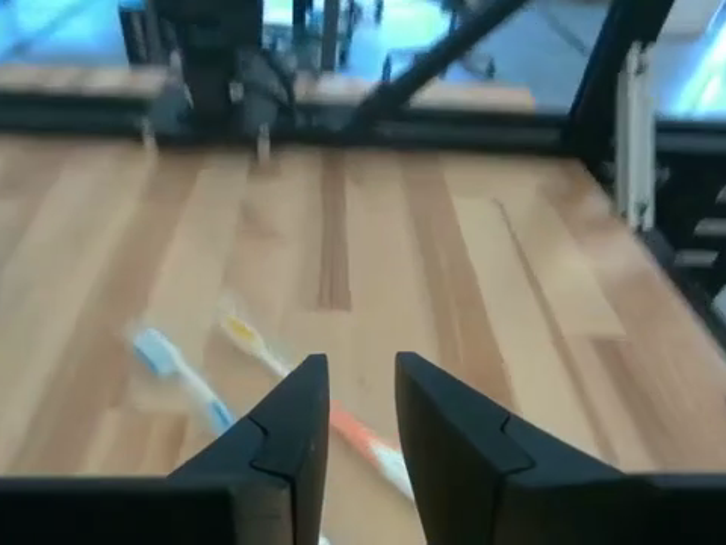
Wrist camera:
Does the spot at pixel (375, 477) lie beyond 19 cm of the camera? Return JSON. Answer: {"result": true}
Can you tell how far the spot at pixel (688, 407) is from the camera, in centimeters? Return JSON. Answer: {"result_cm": 28.8}
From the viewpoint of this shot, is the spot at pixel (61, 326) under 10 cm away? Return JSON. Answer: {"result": false}
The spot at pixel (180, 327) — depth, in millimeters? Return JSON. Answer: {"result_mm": 294}
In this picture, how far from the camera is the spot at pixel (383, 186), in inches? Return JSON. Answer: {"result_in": 17.2}
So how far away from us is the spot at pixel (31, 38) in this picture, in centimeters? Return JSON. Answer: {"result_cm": 284.8}
